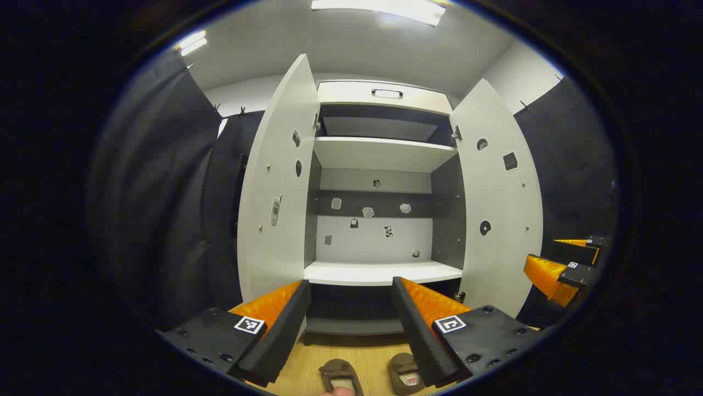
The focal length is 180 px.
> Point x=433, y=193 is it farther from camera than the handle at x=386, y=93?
Yes.
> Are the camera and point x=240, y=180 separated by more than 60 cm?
Yes.
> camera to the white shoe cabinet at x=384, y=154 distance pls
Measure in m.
I'd estimate 0.632 m.
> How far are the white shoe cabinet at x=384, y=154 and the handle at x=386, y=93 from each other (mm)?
Estimated: 284 mm.
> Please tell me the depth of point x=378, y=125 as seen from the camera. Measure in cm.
Depth: 68.8 cm.
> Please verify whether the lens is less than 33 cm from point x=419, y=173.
No.
